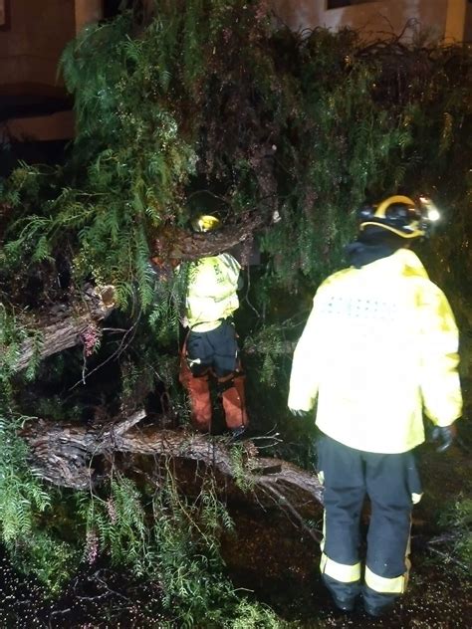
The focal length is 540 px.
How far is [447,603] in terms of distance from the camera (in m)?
2.91

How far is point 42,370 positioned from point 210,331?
1.33 m

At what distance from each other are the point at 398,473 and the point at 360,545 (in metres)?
0.81

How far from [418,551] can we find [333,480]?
96cm

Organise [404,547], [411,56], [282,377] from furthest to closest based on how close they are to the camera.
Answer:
[282,377], [411,56], [404,547]

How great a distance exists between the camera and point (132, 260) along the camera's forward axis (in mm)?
3072

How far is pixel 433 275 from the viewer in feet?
12.9

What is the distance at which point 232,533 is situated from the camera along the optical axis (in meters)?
3.44

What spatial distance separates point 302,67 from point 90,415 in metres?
2.84

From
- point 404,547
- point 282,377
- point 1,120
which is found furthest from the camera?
point 1,120

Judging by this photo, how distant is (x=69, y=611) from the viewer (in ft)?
9.56

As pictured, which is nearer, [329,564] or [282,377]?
[329,564]

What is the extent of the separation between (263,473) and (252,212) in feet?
5.78

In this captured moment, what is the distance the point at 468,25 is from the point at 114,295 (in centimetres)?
580

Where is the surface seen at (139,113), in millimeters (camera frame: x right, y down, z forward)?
(-554, -1157, 3107)

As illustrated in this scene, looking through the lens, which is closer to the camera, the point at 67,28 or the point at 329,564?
the point at 329,564

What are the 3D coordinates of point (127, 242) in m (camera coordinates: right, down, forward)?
(-0.61, -0.41, 3.03)

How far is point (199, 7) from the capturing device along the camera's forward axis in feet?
10.1

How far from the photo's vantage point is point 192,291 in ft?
12.8

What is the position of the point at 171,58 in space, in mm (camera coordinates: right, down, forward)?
(-370, -1479, 3107)

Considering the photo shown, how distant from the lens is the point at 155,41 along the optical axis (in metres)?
3.08

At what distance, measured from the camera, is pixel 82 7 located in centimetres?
750

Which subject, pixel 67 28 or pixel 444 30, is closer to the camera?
pixel 444 30
